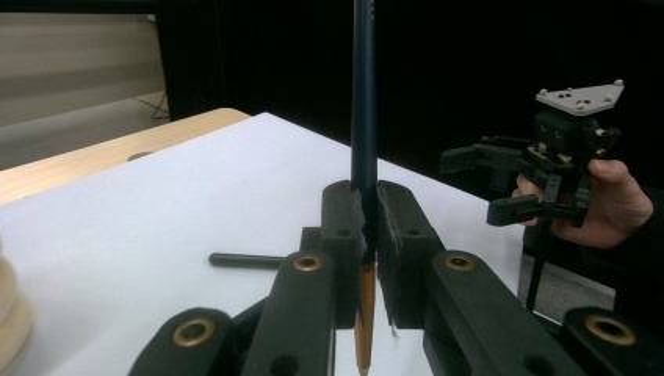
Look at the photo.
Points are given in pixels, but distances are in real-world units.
| pixel (11, 132) → pixel (400, 101) length | 164.4 cm |
| foreground pick, pixel (620, 185) vs pixel (400, 101) | Pixel (620, 185) |
| pixel (119, 104) ↔ pixel (566, 182) distance | 222.0 cm |
